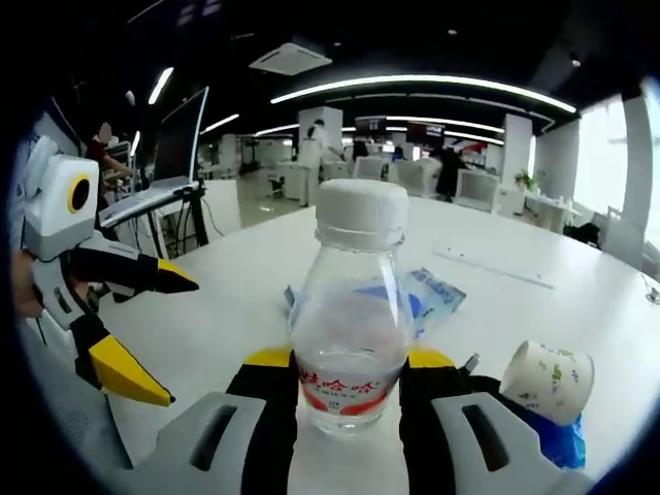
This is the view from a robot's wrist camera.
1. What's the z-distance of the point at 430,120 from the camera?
4.73 meters
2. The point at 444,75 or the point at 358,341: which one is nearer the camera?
The point at 358,341
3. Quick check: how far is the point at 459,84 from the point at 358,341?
5.36 meters
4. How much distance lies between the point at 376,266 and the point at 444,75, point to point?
4.21 meters
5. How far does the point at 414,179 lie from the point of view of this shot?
2.30 meters
